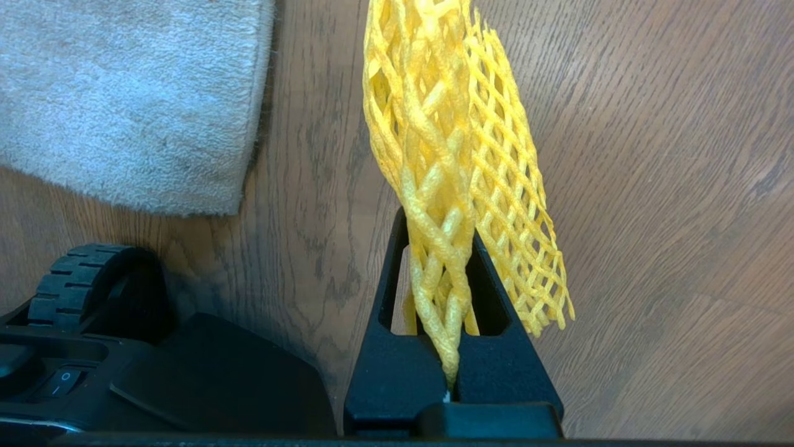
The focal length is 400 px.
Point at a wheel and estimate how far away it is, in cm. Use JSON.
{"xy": [97, 270], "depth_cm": 39.5}
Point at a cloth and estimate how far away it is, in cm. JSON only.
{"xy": [133, 75], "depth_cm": 37.3}
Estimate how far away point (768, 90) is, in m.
0.364
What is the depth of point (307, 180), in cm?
43.2
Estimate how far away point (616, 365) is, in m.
0.531
